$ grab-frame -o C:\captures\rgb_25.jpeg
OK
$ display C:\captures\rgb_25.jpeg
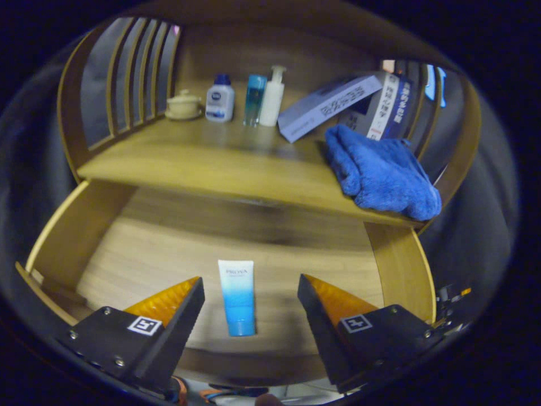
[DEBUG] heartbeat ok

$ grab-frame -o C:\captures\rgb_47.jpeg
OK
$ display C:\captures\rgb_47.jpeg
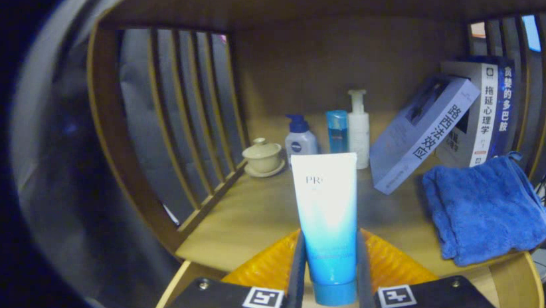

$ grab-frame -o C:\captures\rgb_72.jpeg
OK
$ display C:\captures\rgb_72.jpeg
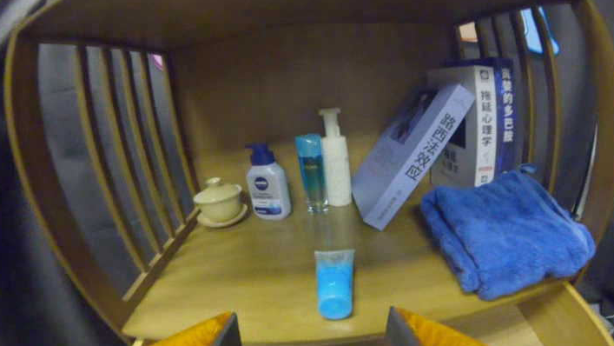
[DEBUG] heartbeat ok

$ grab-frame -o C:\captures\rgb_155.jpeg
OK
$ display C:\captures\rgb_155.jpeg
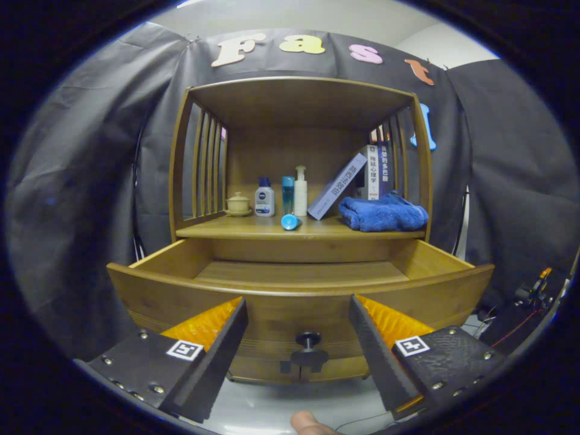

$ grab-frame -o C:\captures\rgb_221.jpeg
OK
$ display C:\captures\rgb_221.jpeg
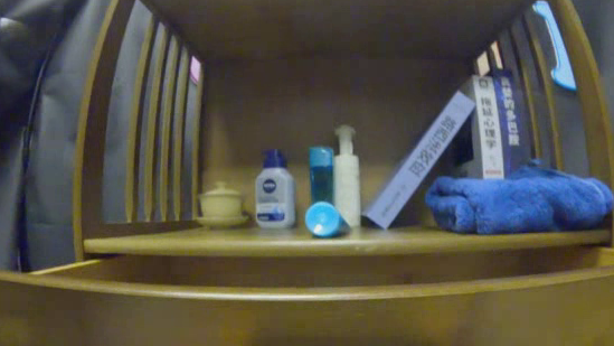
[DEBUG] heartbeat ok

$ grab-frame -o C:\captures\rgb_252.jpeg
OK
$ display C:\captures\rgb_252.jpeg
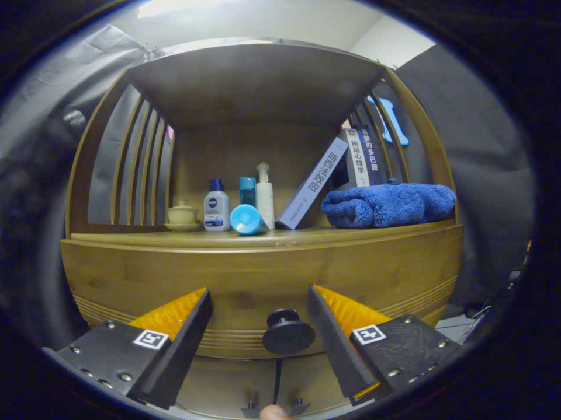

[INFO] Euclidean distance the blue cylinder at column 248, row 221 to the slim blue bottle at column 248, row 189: 27.4cm
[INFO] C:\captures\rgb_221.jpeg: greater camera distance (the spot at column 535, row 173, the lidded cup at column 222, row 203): The lidded cup at column 222, row 203
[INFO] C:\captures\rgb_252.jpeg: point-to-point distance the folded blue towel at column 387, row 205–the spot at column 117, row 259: 28.9cm
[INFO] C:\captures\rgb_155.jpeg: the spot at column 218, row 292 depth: 15.2cm
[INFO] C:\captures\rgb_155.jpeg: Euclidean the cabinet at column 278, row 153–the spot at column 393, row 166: 39.8cm
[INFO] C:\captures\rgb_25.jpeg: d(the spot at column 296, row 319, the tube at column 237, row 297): 9.2cm
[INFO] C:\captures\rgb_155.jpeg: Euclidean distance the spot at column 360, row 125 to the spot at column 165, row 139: 75.2cm
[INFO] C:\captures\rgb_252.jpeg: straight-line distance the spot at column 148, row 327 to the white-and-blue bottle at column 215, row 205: 37.2cm
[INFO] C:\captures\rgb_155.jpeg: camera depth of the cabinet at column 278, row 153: 68.5cm
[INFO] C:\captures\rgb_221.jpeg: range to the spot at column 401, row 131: 66.9cm
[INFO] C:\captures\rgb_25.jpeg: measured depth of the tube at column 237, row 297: 19.2cm
